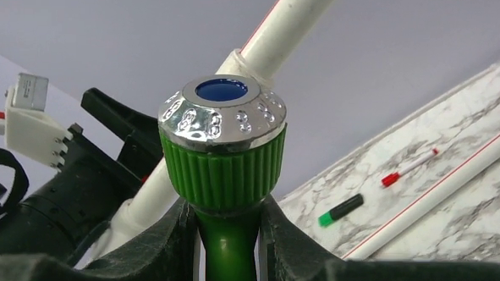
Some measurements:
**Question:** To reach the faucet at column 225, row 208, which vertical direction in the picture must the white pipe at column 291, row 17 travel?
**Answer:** down

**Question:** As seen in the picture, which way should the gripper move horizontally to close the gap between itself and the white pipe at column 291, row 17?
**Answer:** right

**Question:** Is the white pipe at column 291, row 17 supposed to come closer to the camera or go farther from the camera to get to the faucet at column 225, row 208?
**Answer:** closer

